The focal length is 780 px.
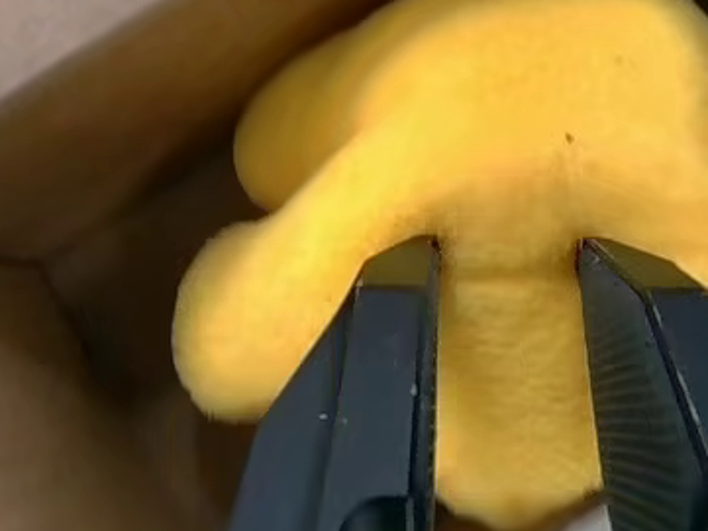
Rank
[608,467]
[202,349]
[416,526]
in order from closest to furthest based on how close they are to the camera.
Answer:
[416,526]
[608,467]
[202,349]

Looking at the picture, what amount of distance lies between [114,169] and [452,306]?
0.237 ft

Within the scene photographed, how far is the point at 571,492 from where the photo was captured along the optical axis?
10.2 cm

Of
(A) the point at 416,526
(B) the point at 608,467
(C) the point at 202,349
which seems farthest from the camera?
(C) the point at 202,349

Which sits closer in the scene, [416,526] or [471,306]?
[416,526]

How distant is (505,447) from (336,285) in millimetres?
32

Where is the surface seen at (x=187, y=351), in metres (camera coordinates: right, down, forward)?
(-0.024, 0.013, 0.120)

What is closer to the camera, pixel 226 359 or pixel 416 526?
pixel 416 526

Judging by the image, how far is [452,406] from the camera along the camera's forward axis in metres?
0.105

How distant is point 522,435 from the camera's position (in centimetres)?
10.4

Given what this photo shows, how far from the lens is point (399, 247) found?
0.094 metres

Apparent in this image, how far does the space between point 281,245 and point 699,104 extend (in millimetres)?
63

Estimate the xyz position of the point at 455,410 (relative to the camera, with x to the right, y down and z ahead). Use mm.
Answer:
(14, 19, 105)

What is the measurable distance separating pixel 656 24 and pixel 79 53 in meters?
0.079

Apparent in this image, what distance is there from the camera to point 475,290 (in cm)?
10.0

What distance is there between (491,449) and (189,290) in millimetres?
51

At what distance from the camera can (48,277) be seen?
0.166 m

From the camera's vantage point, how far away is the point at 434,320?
0.078 m

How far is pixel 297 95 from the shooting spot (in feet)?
0.422

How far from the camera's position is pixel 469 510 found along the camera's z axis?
109 mm

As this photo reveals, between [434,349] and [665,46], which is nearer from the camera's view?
[434,349]

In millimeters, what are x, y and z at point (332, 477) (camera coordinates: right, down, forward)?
(-2, 16, 61)
